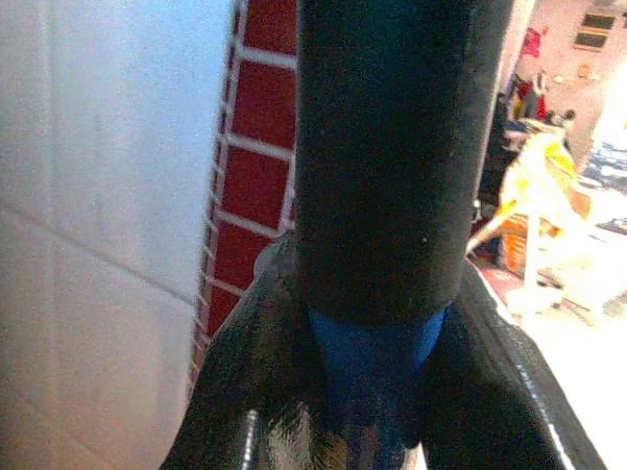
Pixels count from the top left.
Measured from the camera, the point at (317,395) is 6 cm away.
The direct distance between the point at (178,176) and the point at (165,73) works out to 7 cm.
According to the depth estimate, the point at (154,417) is 37 cm from the camera.
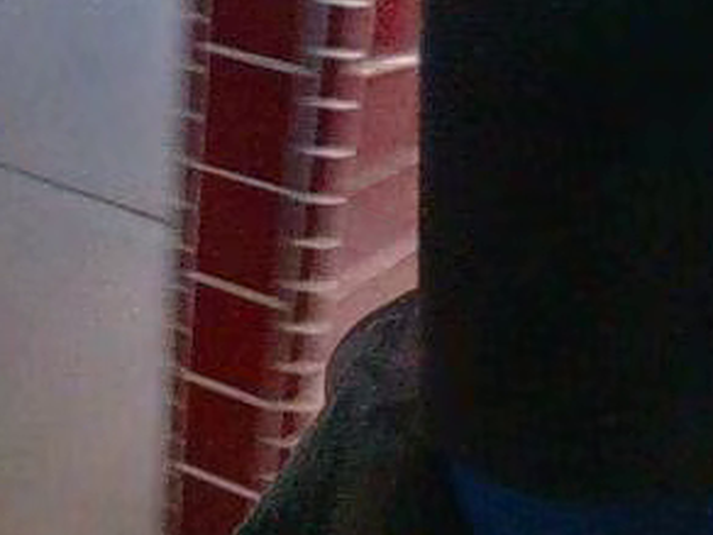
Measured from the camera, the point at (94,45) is 43 cm away.
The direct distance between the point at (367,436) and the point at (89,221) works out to 42 cm.
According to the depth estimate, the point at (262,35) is 38 cm from the camera.
